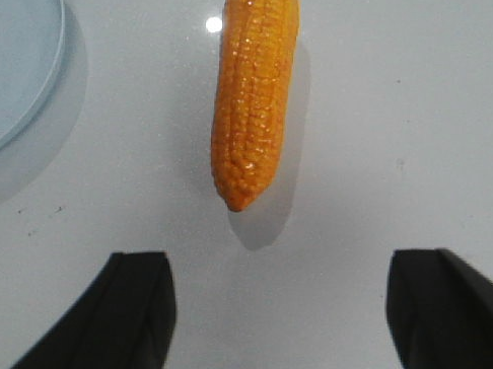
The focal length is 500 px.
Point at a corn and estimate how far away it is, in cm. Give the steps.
Position in the image: (262, 4)
Endpoints: (217, 89), (287, 96)
Span in pixels = √((287 - 217)² + (96 - 89)²) = 70 px
Actual span ≈ 3.9 cm
Distance = focal length · actual span / span in pixels = 500 · 3.9 / 70 = 27.9 cm
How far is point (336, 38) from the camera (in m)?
0.316
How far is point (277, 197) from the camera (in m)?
0.287
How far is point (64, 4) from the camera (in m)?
0.335
